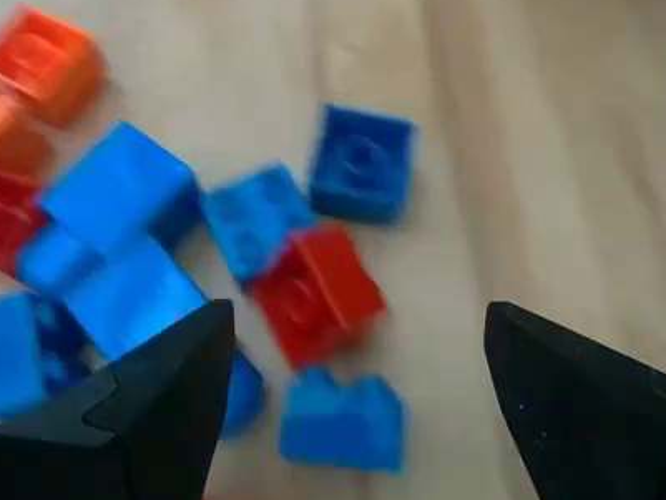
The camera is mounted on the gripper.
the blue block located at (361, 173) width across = 32mm
